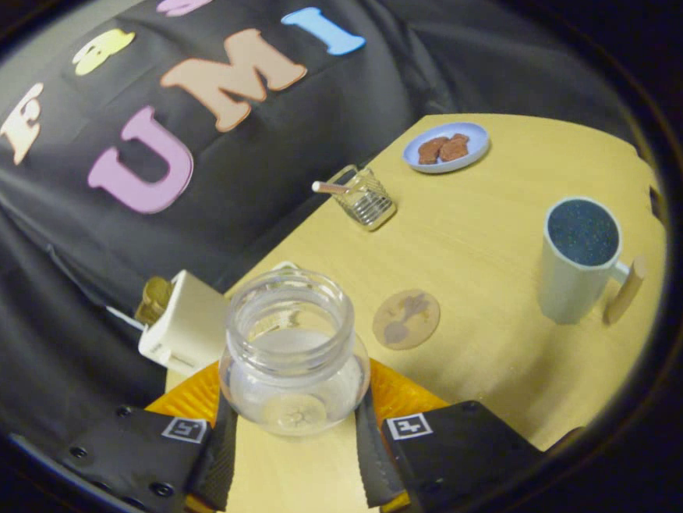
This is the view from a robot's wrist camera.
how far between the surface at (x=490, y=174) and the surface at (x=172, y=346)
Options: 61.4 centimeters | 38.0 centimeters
61.4 centimeters
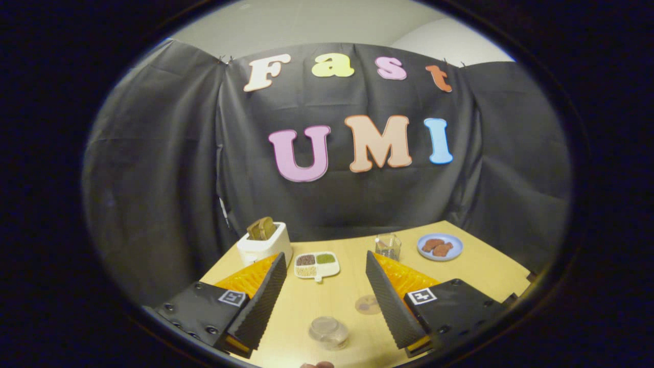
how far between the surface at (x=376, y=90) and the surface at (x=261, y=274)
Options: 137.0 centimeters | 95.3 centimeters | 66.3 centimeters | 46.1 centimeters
95.3 centimeters
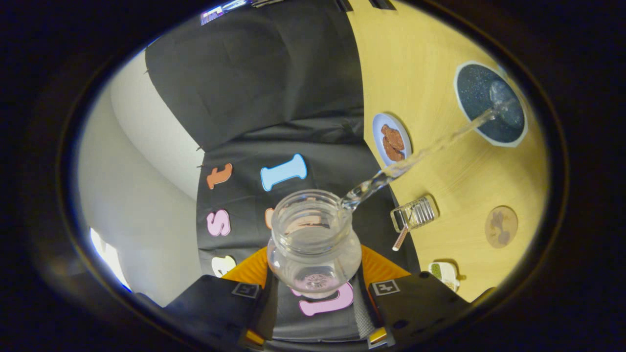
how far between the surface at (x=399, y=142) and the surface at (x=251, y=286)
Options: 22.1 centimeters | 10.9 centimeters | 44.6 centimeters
44.6 centimeters
